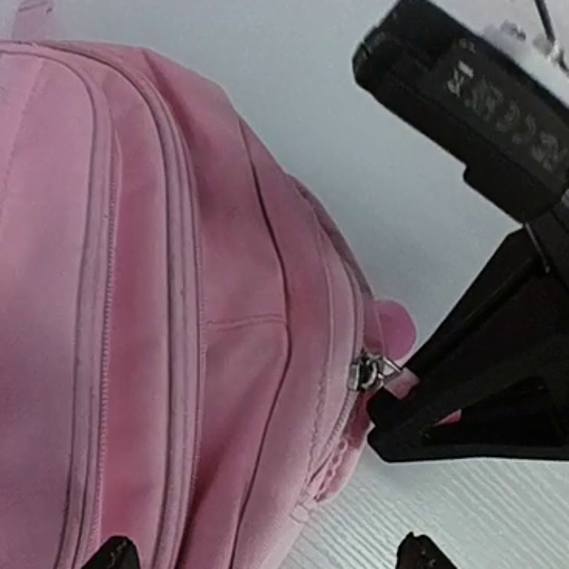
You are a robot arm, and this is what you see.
side shift to align with the bag seen at (x=82, y=327) ... left 0.06 meters
left or right from the fingertips to the pink strap seen at (x=31, y=25) ... left
viewer distance to the bag seen at (x=82, y=327) ... 0.15 meters
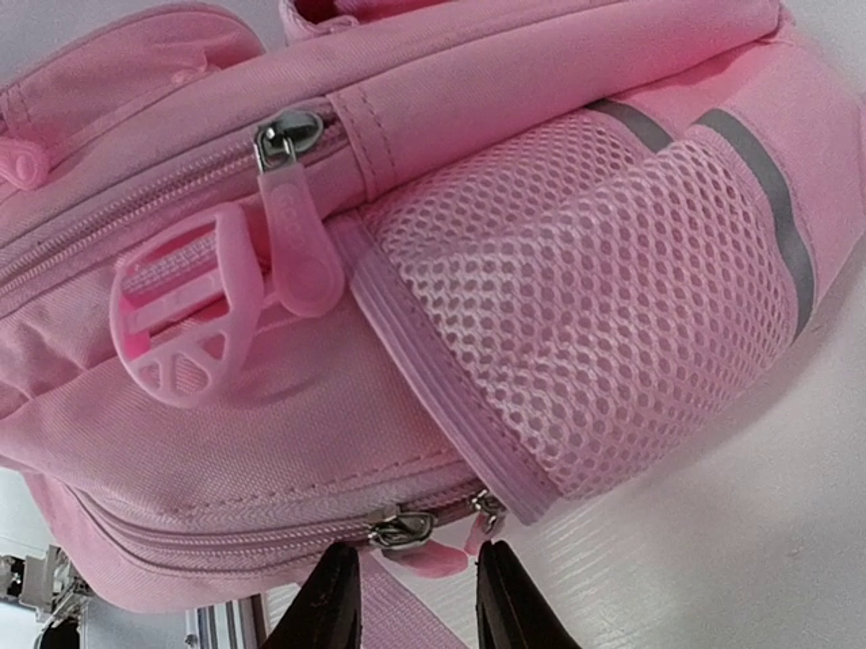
left or right from the fingertips to the bag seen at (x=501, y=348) ... right
viewer distance to the bag ... 0.09 meters
